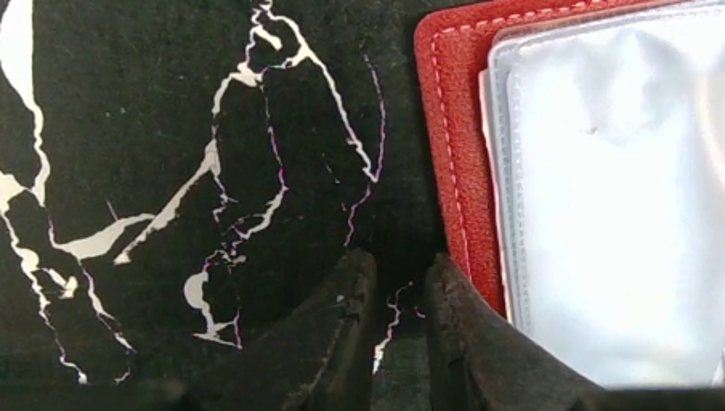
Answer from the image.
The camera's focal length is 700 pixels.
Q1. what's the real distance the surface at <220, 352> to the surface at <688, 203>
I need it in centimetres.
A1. 10.6

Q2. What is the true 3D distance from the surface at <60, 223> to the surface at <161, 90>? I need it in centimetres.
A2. 3.8

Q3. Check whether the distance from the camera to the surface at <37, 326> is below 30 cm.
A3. yes

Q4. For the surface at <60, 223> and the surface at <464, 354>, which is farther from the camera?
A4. surface at <60, 223>

